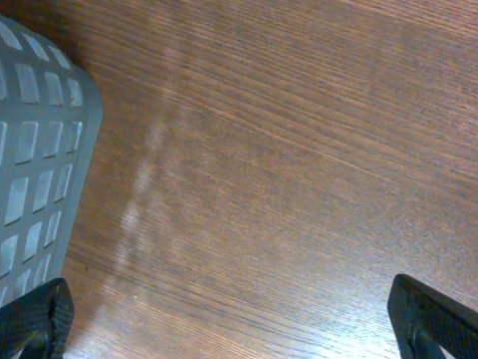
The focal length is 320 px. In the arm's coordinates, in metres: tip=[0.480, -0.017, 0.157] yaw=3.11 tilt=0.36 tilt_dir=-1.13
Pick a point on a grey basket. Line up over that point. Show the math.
Grey basket: pixel (7, 103)
Going straight down, the gripper lands at: (265, 194)
Offset right in the image ≈ -0.117 m
Offset up in the image ≈ 0.060 m
Image right, in the arm's axes = (cos(yaw), sin(yaw)) = (cos(3.11), sin(3.11)) = (-1.000, 0.032)
Image up, in the arm's axes = (-sin(yaw), cos(yaw)) = (-0.032, -1.000)
Move = offset right × image right + offset up × image up = -0.117 × (-1.000, 0.032) + 0.060 × (-0.032, -1.000) = (0.115, -0.064) m
Target = tip + move = (0.480, -0.017) + (0.115, -0.064) = (0.595, -0.081) m
Length of the move = √(0.115² + (-0.064)²) = 0.132 m
Lined up already (within 0.02 m)? 0.132 ≥ 0.02, so no
